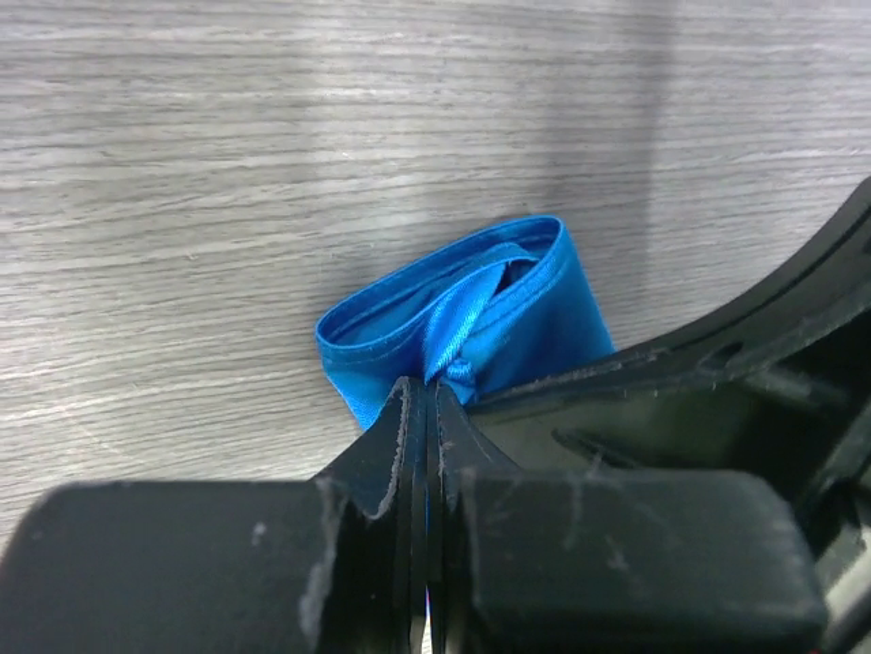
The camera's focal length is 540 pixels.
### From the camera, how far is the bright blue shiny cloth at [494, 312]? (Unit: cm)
About 14.9 cm

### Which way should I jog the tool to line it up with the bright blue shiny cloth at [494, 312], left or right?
Right

